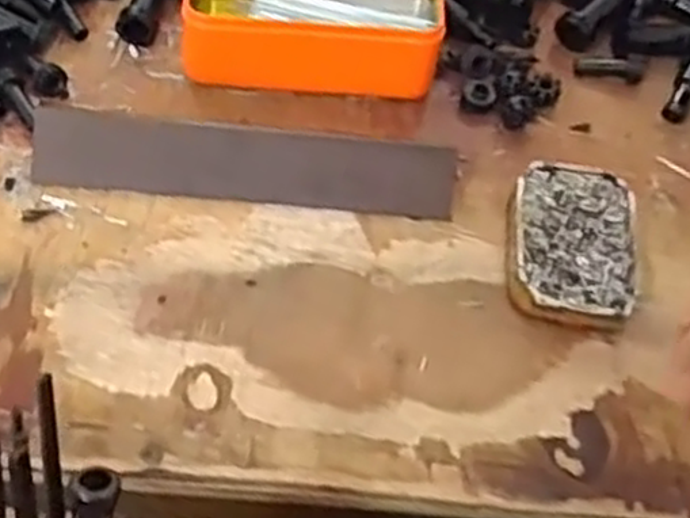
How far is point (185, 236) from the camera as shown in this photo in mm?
482

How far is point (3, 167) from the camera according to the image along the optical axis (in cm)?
49.3

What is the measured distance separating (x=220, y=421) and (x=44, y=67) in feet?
0.73

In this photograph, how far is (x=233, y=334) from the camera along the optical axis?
459 mm

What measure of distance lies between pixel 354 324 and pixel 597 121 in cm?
19.7

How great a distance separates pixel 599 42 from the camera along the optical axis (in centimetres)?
58.6

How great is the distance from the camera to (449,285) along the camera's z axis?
1.599ft

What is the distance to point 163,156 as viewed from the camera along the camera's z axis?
0.50 metres

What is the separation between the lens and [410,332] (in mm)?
471

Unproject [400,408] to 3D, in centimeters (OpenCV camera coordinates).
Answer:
(2.5, 6.8, 44.7)

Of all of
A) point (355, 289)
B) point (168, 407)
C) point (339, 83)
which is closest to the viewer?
point (168, 407)

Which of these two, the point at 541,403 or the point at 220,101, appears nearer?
the point at 541,403

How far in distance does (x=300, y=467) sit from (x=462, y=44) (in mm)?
269

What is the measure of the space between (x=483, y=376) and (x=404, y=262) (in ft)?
0.23

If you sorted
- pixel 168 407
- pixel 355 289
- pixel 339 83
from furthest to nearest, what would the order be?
pixel 339 83 → pixel 355 289 → pixel 168 407

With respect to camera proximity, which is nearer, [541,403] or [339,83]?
[541,403]

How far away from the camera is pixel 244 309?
1.531ft

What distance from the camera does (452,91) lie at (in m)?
0.56

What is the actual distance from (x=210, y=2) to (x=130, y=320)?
0.701 ft

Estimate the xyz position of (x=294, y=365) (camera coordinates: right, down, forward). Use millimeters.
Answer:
(-24, 49, 452)

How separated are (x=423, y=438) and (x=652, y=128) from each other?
0.24 meters

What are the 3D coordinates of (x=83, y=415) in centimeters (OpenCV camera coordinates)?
(-11.5, 6.9, 42.5)
